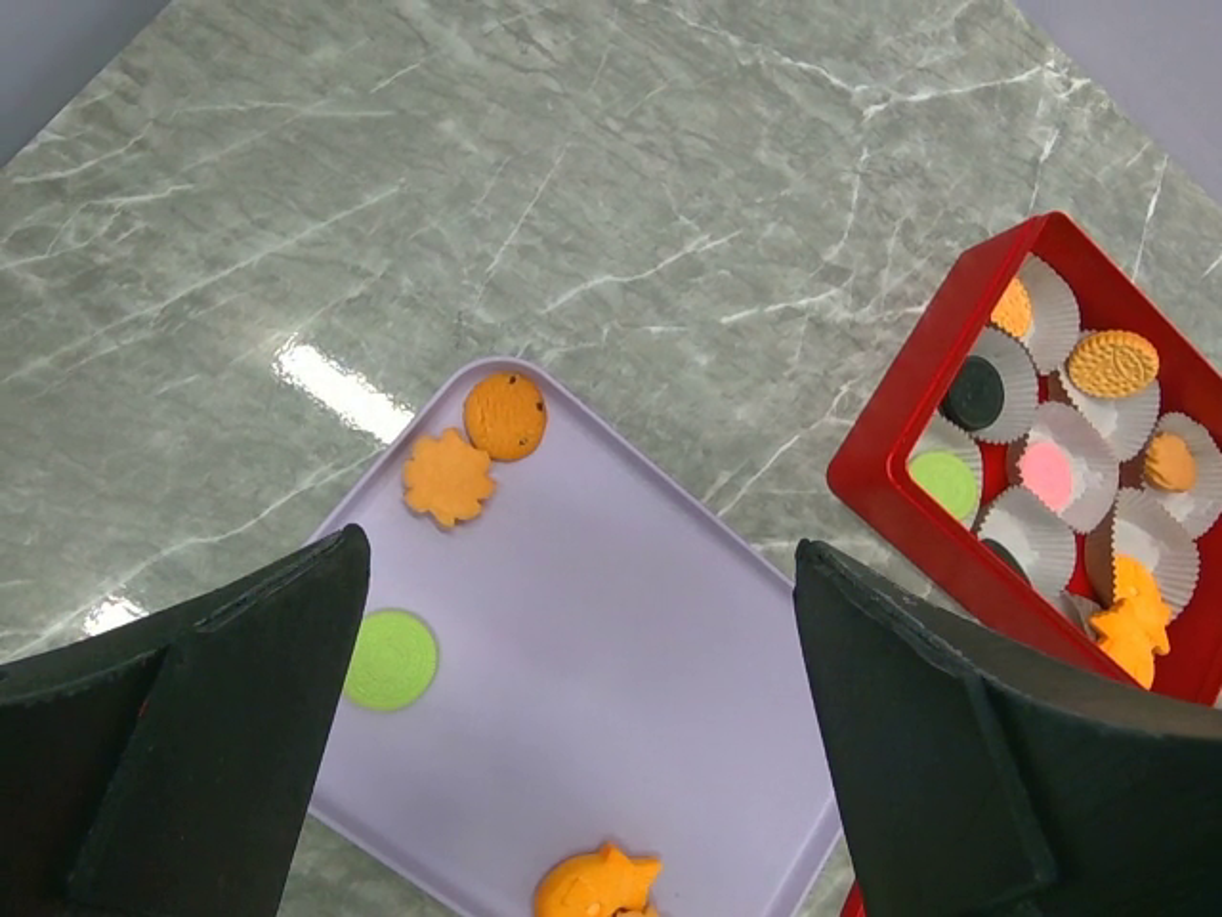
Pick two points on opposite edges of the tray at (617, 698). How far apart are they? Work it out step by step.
Actual size ≈ 22.1 cm
Opposite edges: (575, 400), (575, 853)
Size in the image = 853 - 400 = 453 px
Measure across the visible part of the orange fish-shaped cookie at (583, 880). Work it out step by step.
Actual size ≈ 5.4 cm
Opposite edges: (543, 880), (653, 880)
Size in the image = 653 - 543 = 110 px
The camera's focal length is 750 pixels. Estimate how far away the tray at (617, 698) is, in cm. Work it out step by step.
Distance from the camera = focal length * actual size / size in the image = 750 * 22.1 / 453 = 36.6 cm
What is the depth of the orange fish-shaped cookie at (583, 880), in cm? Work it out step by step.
Distance from the camera = focal length * actual size / size in the image = 750 * 5.4 / 110 = 36.8 cm
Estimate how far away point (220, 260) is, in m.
0.34
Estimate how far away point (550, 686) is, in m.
0.36
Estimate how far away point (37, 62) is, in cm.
33.0
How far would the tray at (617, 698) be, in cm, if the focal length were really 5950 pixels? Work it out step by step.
Distance from the camera = focal length * actual size / size in the image = 5950 * 22.1 / 453 = 290.3 cm
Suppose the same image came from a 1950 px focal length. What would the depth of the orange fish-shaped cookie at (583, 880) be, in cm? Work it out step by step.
Distance from the camera = focal length * actual size / size in the image = 1950 * 5.4 / 110 = 95.7 cm
